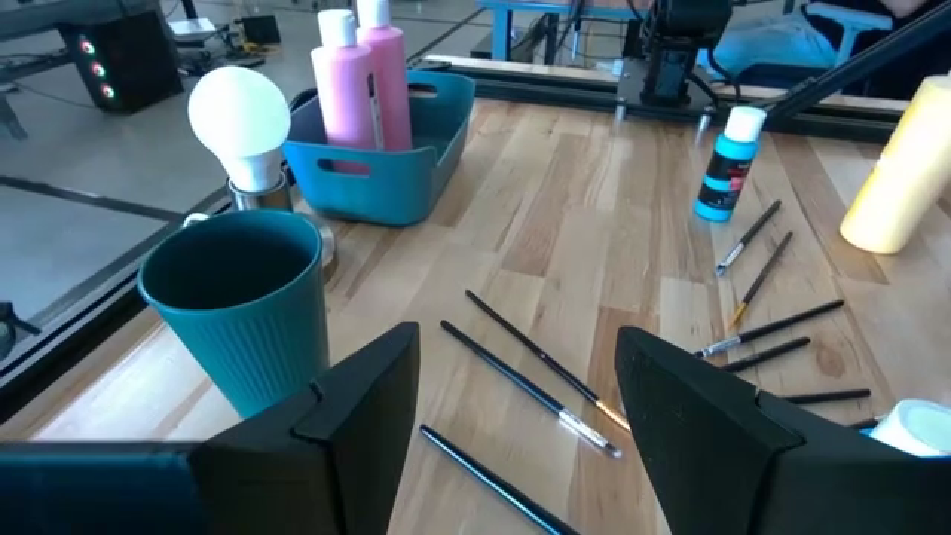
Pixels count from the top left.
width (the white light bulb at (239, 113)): 5.5 cm
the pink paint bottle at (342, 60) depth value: 36.7 cm
